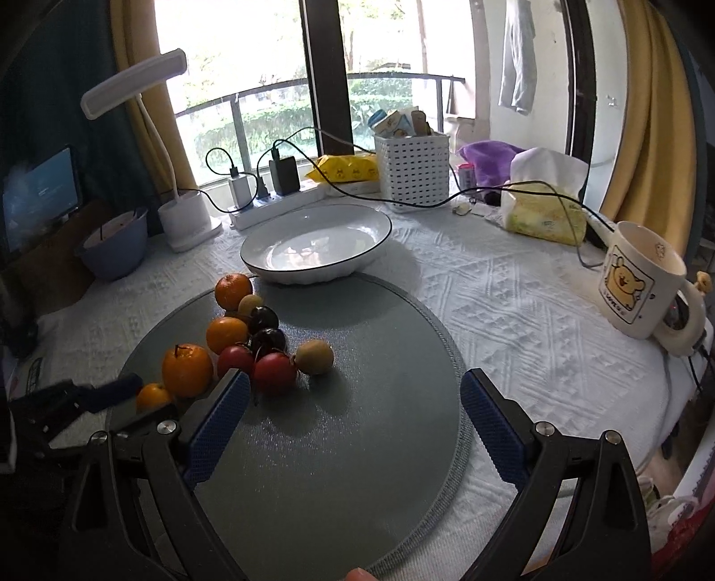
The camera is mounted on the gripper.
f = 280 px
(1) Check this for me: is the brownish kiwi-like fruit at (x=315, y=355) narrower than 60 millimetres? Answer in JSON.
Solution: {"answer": true}
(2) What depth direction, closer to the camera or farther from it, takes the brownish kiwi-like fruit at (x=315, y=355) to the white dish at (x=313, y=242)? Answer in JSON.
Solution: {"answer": "farther"}
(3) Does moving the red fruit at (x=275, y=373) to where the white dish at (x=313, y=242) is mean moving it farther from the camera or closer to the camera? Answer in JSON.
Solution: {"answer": "farther"}
